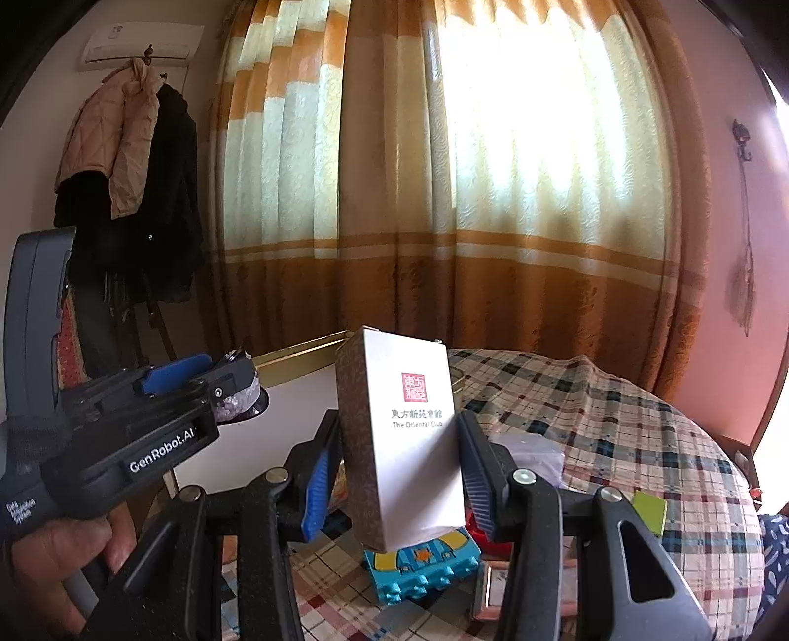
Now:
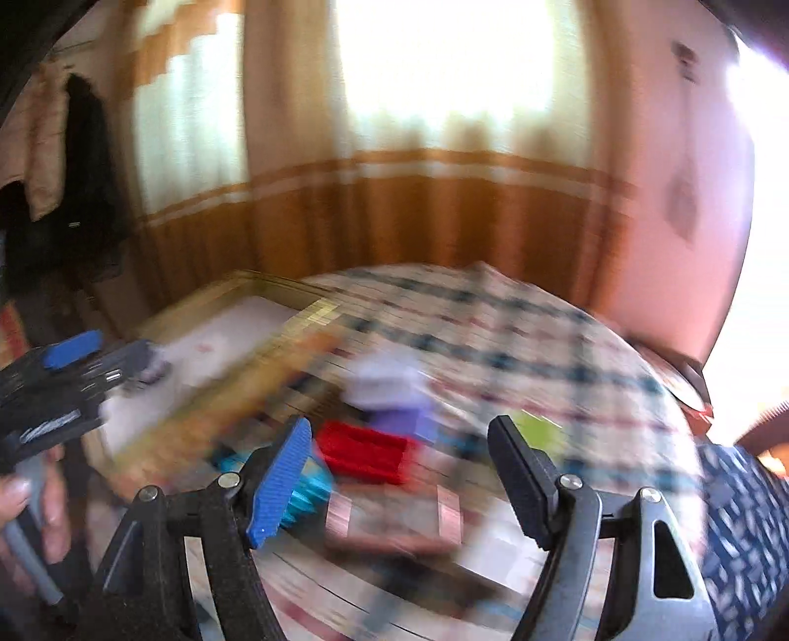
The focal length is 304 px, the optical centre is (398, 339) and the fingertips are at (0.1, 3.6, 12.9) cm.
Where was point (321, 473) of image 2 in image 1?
[467, 546]
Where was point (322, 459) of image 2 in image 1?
[467, 532]
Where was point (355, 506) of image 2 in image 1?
[501, 579]
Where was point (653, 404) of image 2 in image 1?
[728, 482]
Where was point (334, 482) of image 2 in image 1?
[481, 557]
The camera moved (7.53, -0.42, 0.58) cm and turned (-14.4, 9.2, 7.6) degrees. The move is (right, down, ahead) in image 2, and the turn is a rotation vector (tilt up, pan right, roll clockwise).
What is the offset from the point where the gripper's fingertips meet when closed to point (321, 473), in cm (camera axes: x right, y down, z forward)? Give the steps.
In image 1: (467, 546)
Lens distortion: too large to triangulate
Estimated depth ≈ 16.6 cm
Right of the camera ≈ -4.6 cm
Down from the camera ≈ 8.0 cm
Offset = (right, down, depth) - fingertips = (-4.6, 8.0, 16.6) - (0.1, 3.6, 12.9) = (-4.7, 4.4, 3.7) cm
Would closing now pinch that exact spot? no
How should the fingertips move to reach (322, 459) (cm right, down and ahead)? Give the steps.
In image 1: (467, 532)
Lens distortion: too large to triangulate
Estimated depth ≈ 17.9 cm
Right of the camera ≈ -4.8 cm
Down from the camera ≈ 7.6 cm
Offset = (right, down, depth) - fingertips = (-4.8, 7.6, 17.9) - (0.1, 3.6, 12.9) = (-4.9, 4.0, 5.0) cm
Would closing now pinch that exact spot? no
